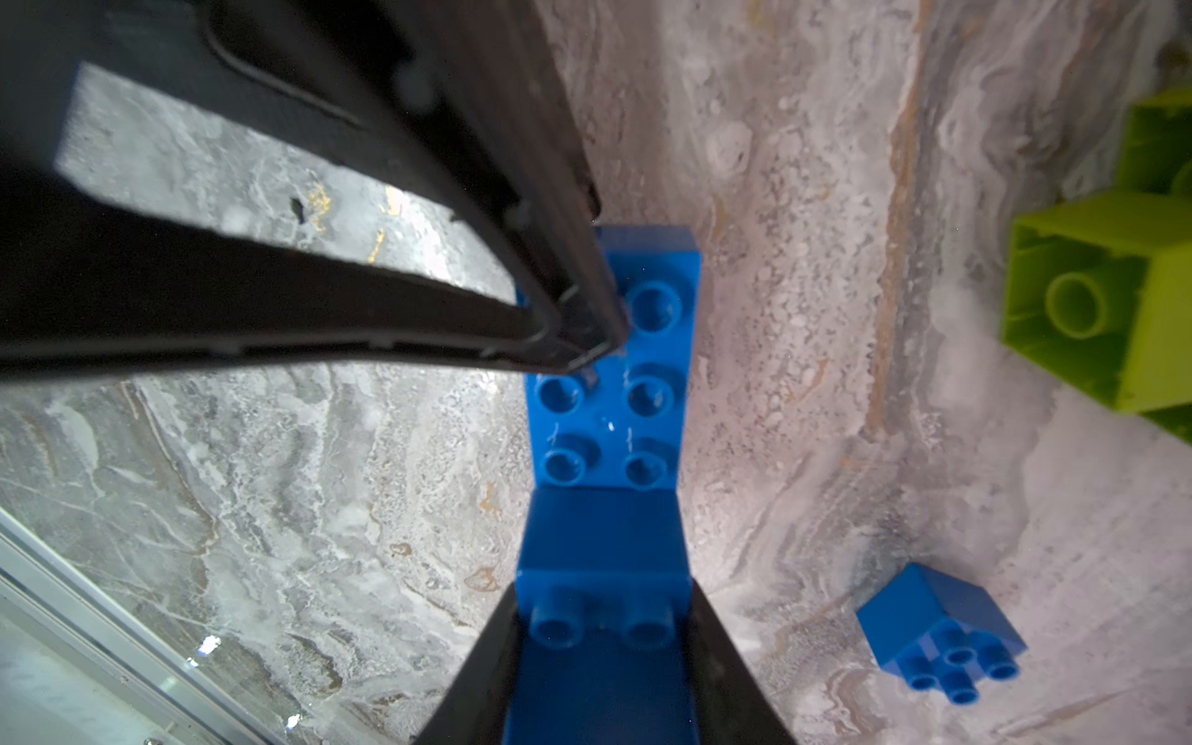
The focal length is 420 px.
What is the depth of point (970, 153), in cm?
9.2
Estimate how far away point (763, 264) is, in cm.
10.6
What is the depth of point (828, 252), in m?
0.103
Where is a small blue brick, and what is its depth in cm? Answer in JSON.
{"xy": [941, 634], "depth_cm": 13.4}
